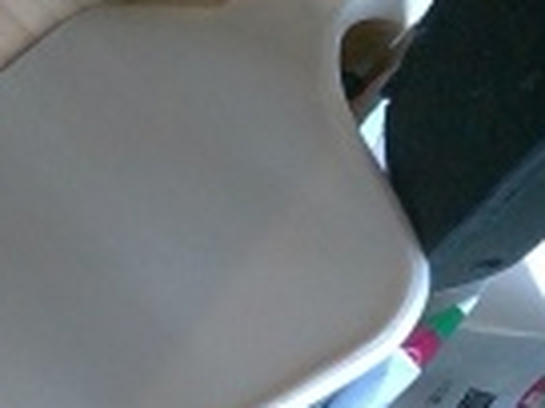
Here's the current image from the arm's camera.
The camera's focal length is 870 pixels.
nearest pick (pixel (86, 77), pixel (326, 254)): pixel (326, 254)
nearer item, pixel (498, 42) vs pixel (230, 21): pixel (498, 42)
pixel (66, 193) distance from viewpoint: 4.8 in
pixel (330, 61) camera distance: 4.1 in
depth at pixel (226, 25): 5.6 in
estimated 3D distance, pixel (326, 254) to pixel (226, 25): 2.6 in
